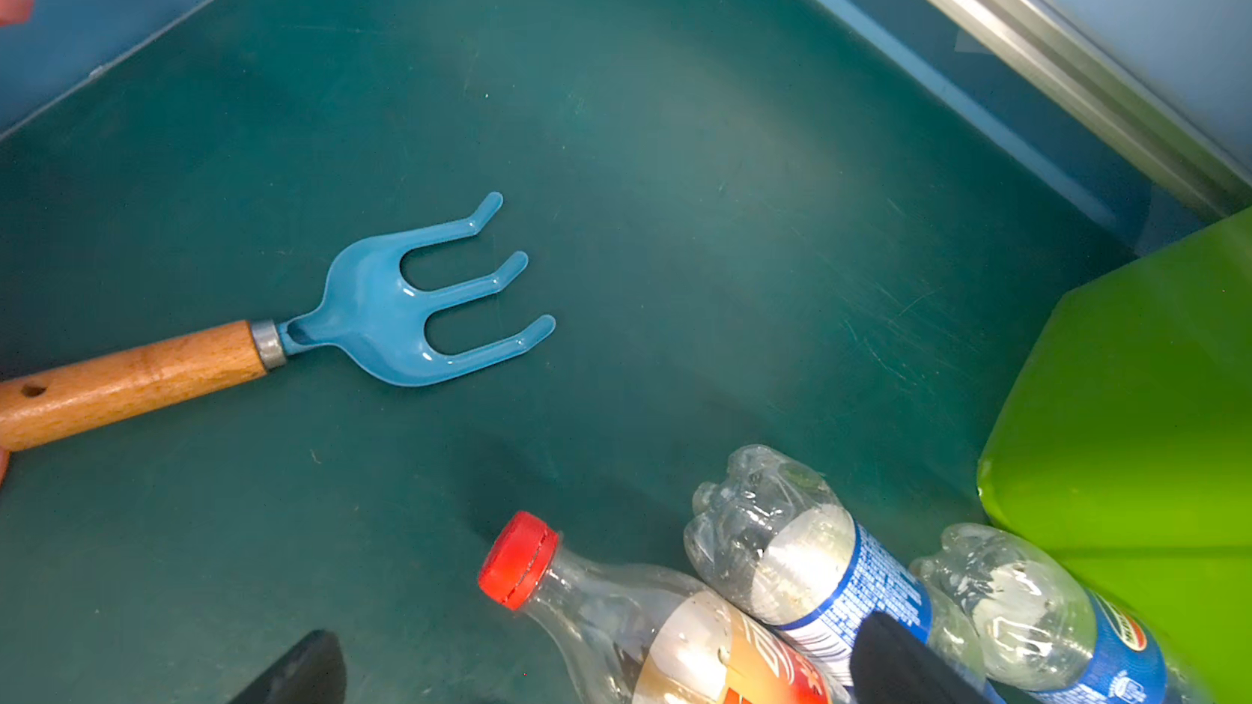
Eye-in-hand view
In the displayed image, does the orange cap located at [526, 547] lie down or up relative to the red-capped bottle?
up
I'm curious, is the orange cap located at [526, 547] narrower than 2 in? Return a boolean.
True
